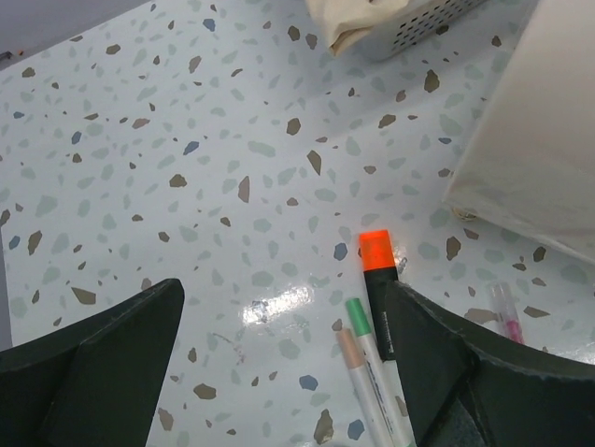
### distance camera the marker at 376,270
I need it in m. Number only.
0.299

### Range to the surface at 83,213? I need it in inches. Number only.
15.3

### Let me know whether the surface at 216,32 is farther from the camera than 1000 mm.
no

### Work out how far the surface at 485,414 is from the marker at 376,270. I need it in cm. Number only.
23.2

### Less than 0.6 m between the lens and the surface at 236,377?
yes

